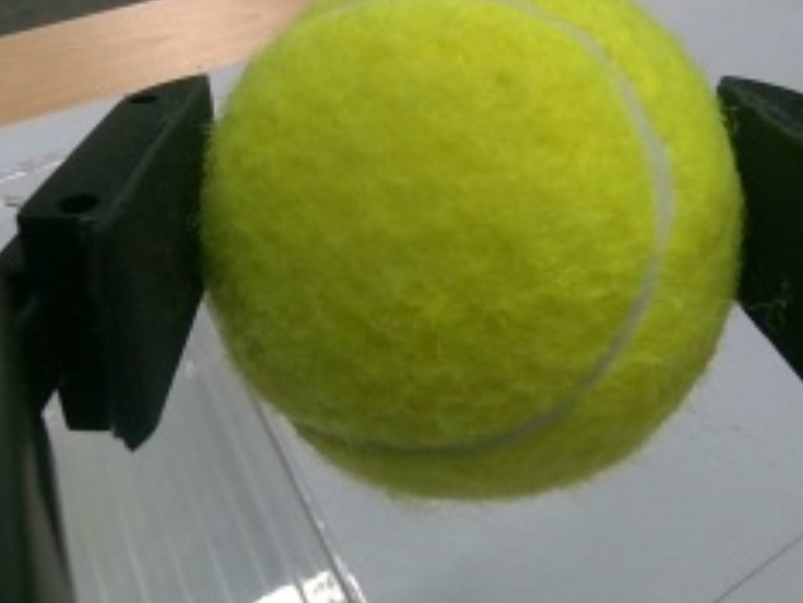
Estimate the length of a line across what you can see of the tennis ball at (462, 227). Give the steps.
Real size ≈ 6.6 cm
Opposite edges: (205, 227), (739, 227)
Apparent size = 739 − 205 = 534 px
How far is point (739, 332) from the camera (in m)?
0.29
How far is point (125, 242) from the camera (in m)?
0.08
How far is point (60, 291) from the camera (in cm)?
7.6
